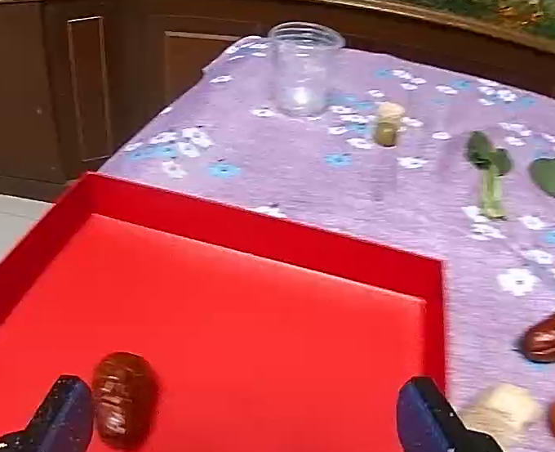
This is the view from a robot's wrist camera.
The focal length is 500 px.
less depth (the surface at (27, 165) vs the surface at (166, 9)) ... surface at (166, 9)
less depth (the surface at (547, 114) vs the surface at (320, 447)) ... surface at (320, 447)
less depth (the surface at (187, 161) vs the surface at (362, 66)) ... surface at (187, 161)
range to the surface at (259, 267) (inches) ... 12.2
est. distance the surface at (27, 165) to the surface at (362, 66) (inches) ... 51.1
